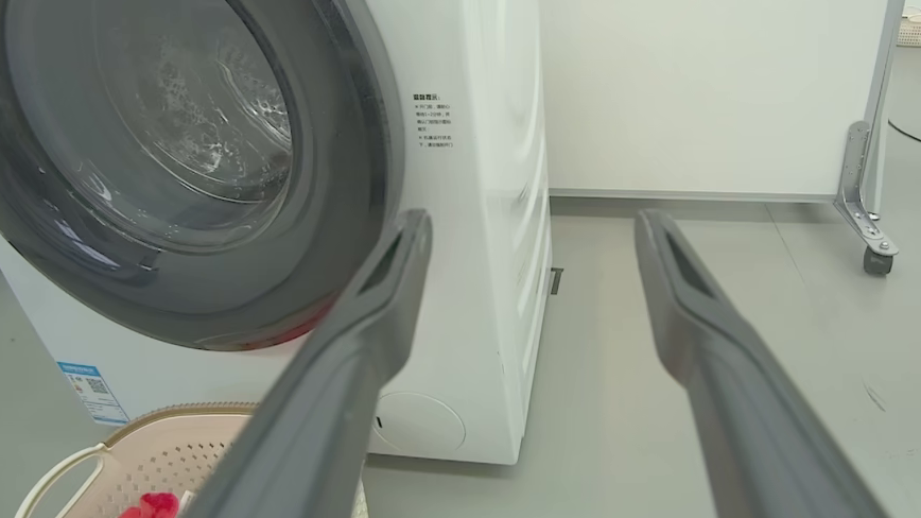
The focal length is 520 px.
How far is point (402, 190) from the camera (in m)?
0.443
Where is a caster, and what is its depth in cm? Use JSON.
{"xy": [878, 264], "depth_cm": 87.6}
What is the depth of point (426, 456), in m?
0.620
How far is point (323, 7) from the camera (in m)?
0.339
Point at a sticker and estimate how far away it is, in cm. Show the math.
Pixel: (430, 110)
Edges: (431, 93), (434, 147)
Size in pixels = sqrt((434 - 431)^2 + (147 - 93)^2) = 54 px
Actual size: about 4.3 cm
Distance = focal length * actual size / size in pixels = 520 * 4.3 / 54 = 41.4 cm
